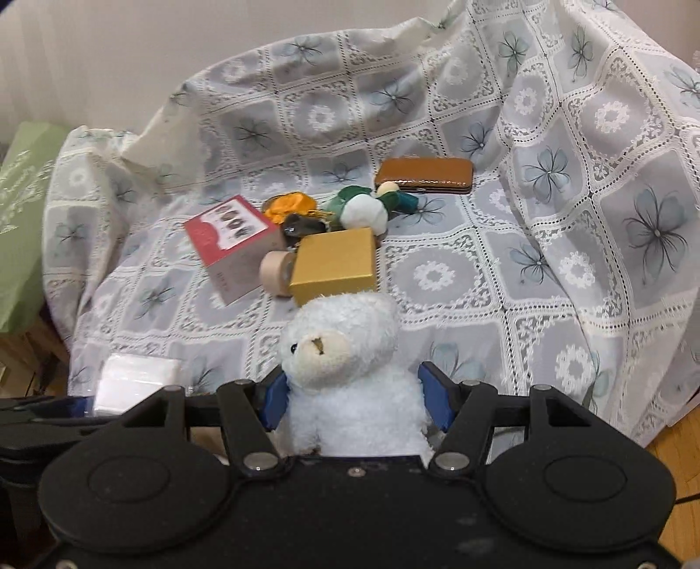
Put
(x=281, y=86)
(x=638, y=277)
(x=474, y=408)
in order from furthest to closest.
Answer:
(x=281, y=86), (x=638, y=277), (x=474, y=408)

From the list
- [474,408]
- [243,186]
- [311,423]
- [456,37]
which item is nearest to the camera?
[474,408]

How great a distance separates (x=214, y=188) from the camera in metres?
0.606

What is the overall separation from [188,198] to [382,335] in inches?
25.32

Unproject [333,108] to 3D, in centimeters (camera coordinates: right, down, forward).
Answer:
(-4.1, -30.4, 48.5)

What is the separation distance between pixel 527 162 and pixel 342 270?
0.283 m

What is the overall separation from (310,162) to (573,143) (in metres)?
0.431

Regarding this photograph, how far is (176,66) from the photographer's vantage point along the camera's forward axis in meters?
0.441

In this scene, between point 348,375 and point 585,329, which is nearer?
point 348,375

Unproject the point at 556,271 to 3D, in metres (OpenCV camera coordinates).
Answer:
(0.219, -0.023, 0.314)

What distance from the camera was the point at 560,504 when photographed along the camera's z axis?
40mm

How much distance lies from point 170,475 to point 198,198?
0.678m

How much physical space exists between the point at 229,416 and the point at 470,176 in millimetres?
482

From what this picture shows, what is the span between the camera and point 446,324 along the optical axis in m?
0.300

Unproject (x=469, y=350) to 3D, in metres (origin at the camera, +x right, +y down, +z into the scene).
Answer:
(0.101, 0.053, 0.281)

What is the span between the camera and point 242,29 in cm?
40.5

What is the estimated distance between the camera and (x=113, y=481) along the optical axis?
0.041 metres

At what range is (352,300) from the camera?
0.464 ft

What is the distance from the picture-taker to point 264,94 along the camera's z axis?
469 millimetres

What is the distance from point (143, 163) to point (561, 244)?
0.737 meters

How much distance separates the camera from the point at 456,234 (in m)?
0.393

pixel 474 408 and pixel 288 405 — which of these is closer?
pixel 474 408

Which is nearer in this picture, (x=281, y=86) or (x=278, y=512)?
(x=278, y=512)
